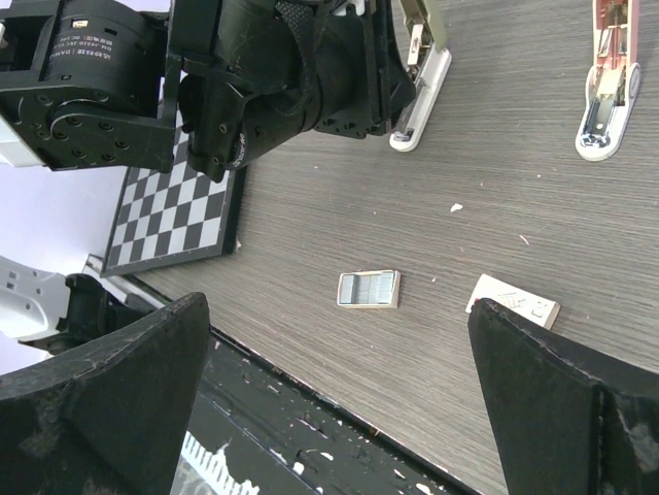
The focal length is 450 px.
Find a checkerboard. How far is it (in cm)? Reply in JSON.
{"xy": [174, 226], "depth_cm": 60.1}
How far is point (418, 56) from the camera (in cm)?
40.2
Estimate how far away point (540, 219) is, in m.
0.324
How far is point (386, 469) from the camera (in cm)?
33.9
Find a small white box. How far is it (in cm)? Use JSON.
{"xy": [529, 304], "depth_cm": 29.5}
